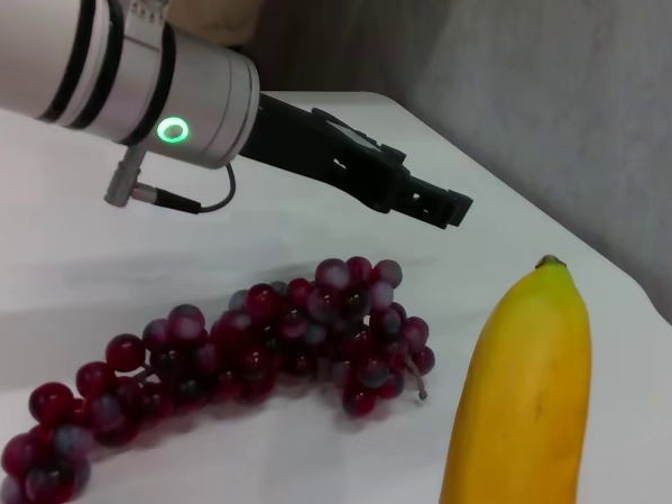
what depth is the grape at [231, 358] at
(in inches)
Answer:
Close to 14.4 in.
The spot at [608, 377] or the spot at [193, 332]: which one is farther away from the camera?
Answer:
It would be the spot at [608, 377].
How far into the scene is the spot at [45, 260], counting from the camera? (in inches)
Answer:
Depth: 17.4 in.
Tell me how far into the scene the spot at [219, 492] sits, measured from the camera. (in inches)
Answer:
13.0 in or so.
